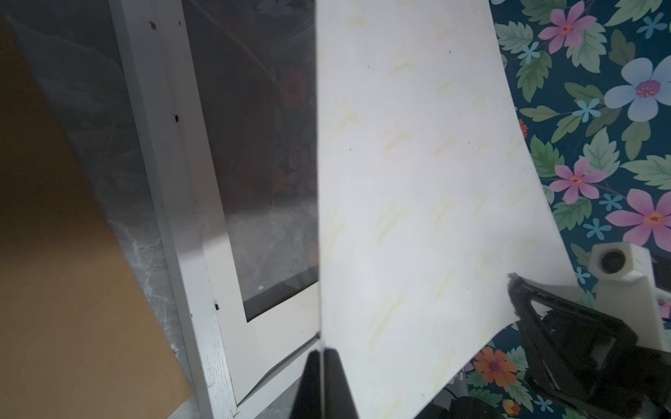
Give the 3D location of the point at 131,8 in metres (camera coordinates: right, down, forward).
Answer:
(-0.135, -0.125, 0.177)

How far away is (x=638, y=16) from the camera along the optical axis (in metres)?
0.43

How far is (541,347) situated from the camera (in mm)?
216

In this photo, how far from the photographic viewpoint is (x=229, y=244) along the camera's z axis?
0.22m

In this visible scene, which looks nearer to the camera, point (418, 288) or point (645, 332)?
point (418, 288)

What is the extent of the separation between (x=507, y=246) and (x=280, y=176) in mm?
213

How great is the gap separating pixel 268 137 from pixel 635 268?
1.117ft

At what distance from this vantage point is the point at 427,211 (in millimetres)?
146

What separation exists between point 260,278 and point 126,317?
0.349ft

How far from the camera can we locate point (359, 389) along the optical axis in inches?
2.88

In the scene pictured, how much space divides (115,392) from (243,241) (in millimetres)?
128

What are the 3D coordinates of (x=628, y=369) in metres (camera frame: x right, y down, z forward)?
(0.213, 0.108, 0.207)

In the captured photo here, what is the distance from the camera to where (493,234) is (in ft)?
0.66

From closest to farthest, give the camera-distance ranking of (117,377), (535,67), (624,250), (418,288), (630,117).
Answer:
1. (418,288)
2. (117,377)
3. (624,250)
4. (630,117)
5. (535,67)

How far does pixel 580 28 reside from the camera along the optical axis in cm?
46.8

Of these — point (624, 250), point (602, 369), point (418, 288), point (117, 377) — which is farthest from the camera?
point (624, 250)

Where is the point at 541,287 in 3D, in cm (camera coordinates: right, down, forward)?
(17.3, 6.1, 23.7)

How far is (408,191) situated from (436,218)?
1.14 inches

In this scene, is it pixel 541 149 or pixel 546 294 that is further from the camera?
pixel 541 149

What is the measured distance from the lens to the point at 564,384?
0.21 meters

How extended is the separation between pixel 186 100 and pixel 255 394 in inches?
8.98

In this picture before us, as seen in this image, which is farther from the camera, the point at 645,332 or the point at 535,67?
the point at 535,67

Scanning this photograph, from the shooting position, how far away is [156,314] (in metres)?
0.19
